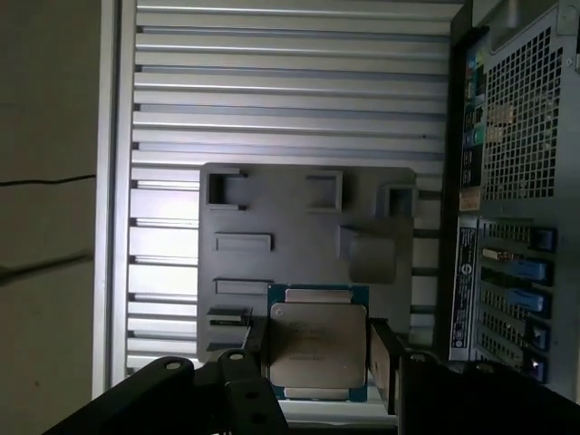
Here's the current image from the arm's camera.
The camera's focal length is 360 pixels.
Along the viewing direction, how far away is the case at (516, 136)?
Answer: Approx. 26.0 cm
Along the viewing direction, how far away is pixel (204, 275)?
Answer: Approx. 36.6 cm
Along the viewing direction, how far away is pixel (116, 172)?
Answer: Approx. 37.3 cm
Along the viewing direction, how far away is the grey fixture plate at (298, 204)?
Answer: Approx. 36.3 cm
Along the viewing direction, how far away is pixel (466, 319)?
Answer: Approx. 34.8 cm
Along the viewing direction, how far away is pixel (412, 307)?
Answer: Approx. 37.0 cm
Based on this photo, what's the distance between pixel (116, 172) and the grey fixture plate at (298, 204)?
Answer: Approx. 19.4 cm
